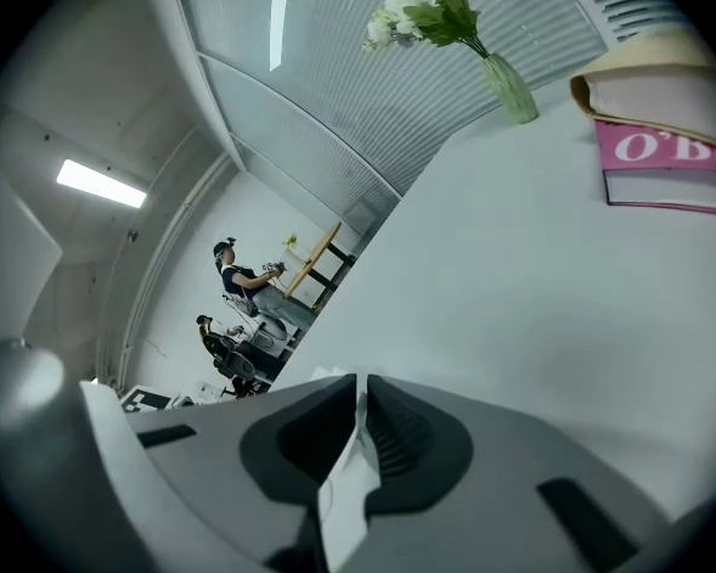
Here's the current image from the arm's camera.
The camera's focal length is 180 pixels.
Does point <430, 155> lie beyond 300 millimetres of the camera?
yes
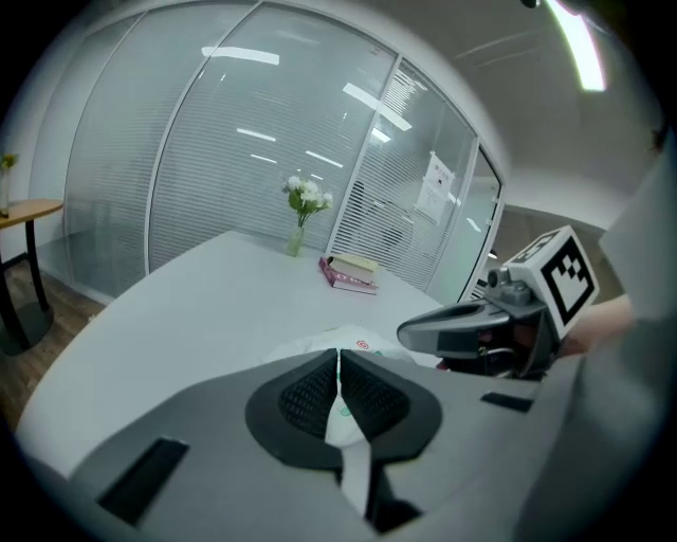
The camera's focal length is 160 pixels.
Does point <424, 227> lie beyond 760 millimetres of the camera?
yes
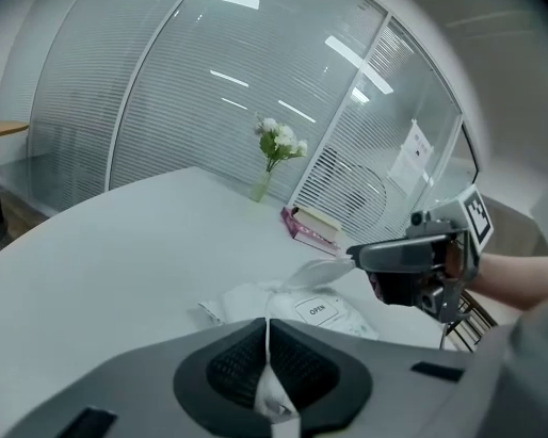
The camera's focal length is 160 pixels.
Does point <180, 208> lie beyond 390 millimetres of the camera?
no
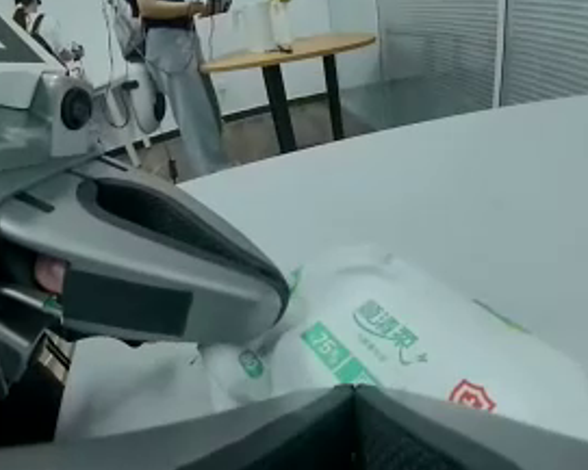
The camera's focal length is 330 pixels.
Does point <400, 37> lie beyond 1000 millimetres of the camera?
yes
